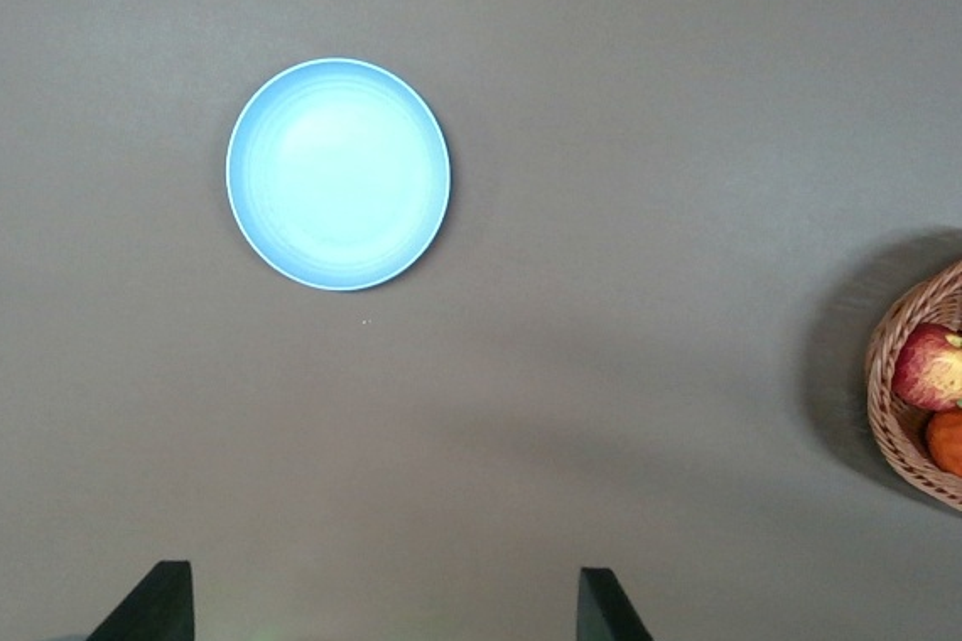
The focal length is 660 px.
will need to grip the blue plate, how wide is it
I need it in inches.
7.9
